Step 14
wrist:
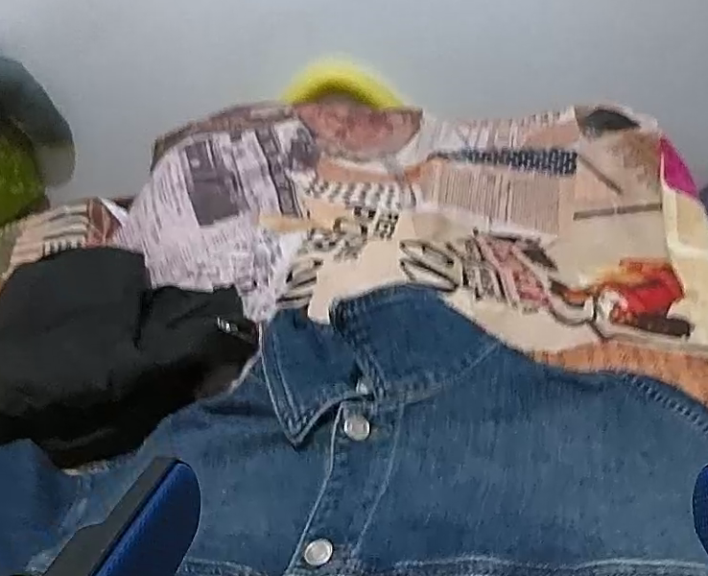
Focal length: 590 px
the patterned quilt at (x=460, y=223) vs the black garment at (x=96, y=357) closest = The black garment.
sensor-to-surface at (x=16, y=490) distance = 40.4 centimetres.
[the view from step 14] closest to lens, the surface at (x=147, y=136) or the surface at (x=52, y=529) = The surface at (x=52, y=529).
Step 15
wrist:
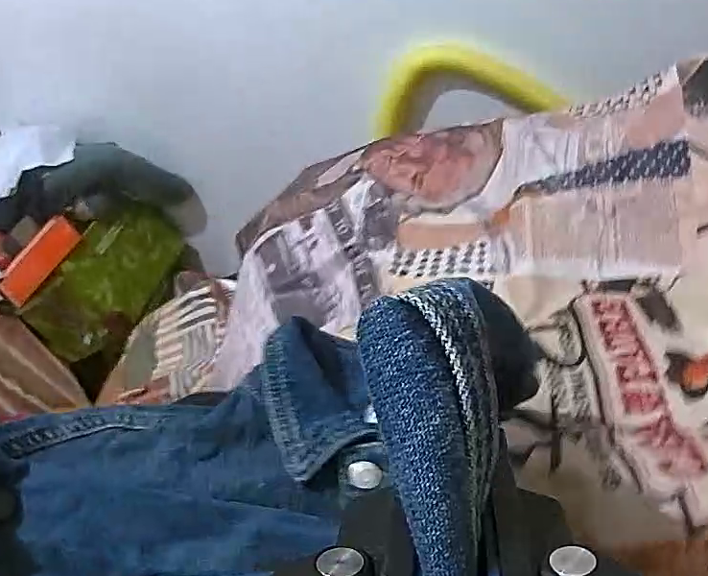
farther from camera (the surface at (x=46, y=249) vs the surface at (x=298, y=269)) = The surface at (x=46, y=249).
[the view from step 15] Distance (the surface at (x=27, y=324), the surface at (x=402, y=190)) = 155.7 centimetres.
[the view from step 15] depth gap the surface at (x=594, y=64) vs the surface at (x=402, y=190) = 51.0 centimetres.
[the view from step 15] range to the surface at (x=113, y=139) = 172.9 centimetres.
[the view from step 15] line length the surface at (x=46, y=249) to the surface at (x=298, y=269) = 109.6 centimetres.
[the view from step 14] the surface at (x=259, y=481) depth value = 35.9 centimetres.
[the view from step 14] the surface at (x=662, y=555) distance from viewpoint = 22.1 centimetres.
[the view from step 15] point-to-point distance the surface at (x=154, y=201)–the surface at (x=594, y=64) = 131.3 centimetres.
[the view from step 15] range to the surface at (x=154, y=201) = 176.5 centimetres.
